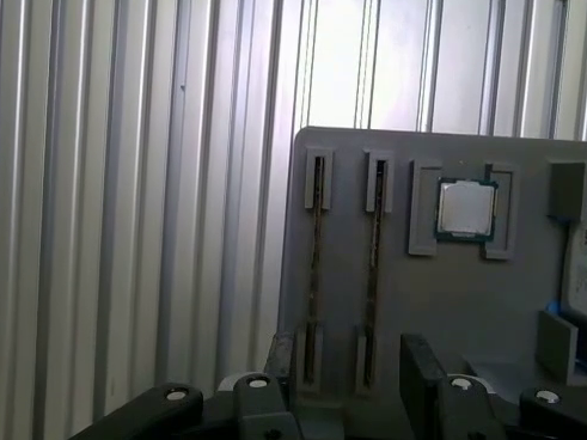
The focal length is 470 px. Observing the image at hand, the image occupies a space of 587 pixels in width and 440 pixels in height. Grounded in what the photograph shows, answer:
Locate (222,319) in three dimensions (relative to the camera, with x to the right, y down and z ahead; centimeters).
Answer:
(-4.5, 6.4, 31.2)

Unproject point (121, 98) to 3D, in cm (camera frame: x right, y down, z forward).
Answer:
(-10.9, -7.7, 30.2)

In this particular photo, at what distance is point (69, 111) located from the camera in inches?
11.98

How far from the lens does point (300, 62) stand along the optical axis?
0.959 ft

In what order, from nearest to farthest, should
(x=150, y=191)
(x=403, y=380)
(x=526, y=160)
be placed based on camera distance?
(x=403, y=380) < (x=526, y=160) < (x=150, y=191)

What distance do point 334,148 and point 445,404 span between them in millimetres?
205

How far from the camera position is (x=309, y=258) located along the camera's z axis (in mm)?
298

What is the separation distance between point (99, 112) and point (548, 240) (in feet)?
0.964

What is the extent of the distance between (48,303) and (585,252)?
334 millimetres

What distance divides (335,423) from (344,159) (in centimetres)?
16.1

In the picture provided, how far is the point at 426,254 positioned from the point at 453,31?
13.9cm

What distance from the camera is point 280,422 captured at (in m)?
0.093

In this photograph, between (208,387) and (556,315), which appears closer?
(556,315)

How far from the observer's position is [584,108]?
0.284m

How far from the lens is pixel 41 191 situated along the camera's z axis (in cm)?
31.1

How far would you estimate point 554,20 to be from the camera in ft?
0.928

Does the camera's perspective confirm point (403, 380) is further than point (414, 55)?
No

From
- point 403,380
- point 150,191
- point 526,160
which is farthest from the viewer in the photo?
point 150,191

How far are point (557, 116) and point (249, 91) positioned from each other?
0.195 meters

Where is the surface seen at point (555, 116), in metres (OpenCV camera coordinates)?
(0.165, -0.065, 0.286)

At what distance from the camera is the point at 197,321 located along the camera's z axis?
0.313 m

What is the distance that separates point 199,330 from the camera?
31.3cm

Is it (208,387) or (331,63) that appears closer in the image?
(331,63)
